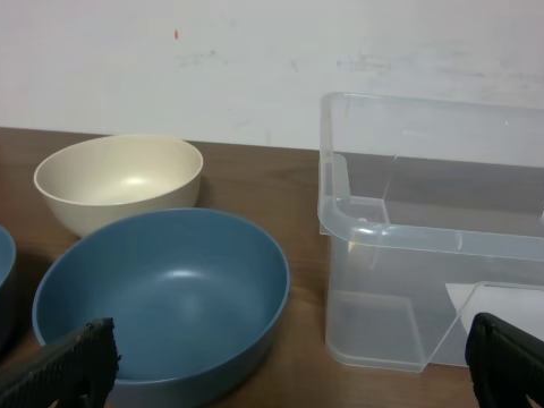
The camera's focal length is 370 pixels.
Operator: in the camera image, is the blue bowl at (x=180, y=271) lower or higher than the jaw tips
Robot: Higher.
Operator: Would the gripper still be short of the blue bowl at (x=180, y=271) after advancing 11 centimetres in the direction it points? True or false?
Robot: True.
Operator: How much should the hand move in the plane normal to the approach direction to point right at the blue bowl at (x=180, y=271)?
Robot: Left 9.4 centimetres, down 13.1 centimetres.
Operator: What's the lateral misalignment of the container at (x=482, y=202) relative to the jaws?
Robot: Right 23.9 centimetres.
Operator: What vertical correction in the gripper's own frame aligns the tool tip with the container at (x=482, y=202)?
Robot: Down 11.9 centimetres.
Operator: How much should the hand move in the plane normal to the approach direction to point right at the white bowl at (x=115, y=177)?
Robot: Left 21.1 centimetres, down 9.8 centimetres.
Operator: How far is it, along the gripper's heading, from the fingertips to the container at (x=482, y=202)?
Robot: 32.8 centimetres.
